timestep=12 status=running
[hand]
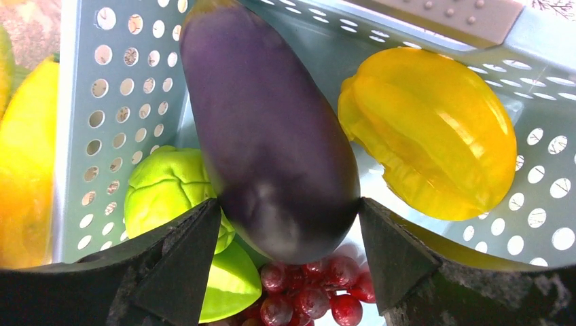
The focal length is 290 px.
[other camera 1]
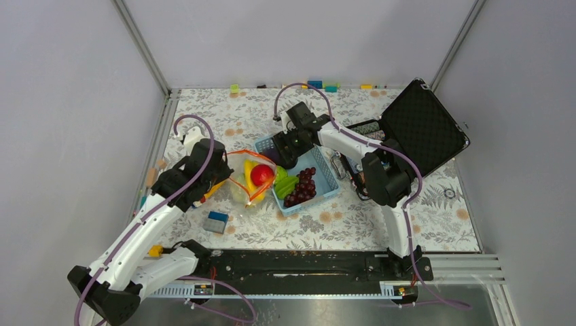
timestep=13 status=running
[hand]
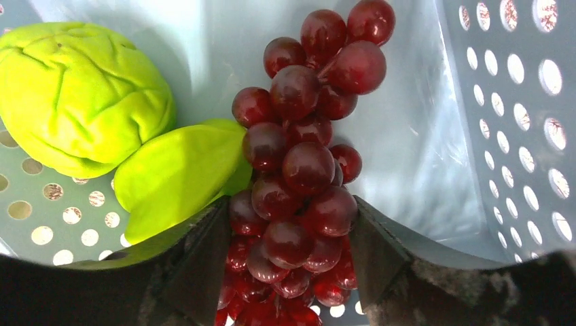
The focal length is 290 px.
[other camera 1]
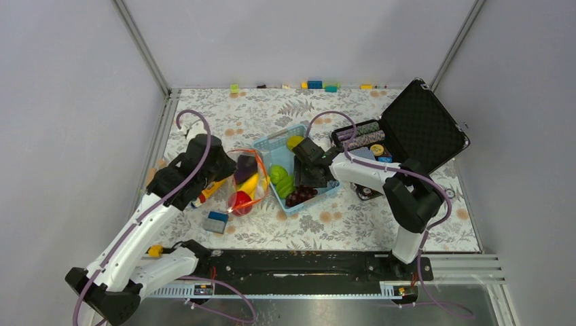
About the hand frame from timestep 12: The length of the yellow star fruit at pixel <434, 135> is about 3.6 inches.
